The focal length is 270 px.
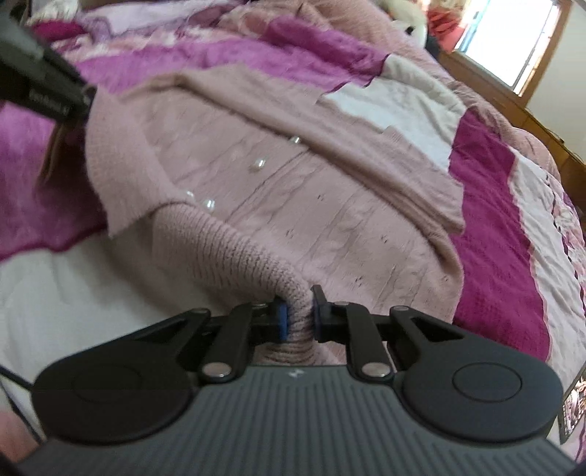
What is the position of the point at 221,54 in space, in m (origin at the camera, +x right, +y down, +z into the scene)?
(-0.174, -0.396, 0.521)

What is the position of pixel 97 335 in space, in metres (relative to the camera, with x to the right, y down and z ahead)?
(-0.125, 0.069, 0.127)

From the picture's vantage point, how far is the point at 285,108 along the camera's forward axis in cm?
34.8

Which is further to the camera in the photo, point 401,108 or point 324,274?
point 401,108

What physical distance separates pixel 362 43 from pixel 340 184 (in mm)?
769

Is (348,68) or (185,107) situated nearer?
(185,107)

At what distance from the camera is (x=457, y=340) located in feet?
0.199

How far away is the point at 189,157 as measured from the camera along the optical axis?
0.248 m

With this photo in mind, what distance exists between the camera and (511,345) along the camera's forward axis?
0.191 metres

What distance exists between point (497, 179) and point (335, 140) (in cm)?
46.4

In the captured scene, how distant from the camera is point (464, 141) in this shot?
0.565 m

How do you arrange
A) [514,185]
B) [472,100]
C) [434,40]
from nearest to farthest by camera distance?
1. [514,185]
2. [472,100]
3. [434,40]

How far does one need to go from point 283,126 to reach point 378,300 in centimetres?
21.8

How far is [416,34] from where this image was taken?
5.534ft

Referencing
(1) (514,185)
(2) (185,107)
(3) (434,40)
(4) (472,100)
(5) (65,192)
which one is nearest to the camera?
(5) (65,192)

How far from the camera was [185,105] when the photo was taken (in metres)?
0.305

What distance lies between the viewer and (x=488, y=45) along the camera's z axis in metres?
1.779

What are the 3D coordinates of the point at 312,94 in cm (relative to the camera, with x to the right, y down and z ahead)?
(2.8, -24.1, 45.8)

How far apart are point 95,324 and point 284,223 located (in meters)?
0.166

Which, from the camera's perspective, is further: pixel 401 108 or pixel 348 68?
pixel 348 68

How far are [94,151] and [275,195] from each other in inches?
6.12

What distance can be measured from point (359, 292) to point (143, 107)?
32.8 centimetres

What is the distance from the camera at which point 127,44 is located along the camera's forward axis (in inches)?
17.53
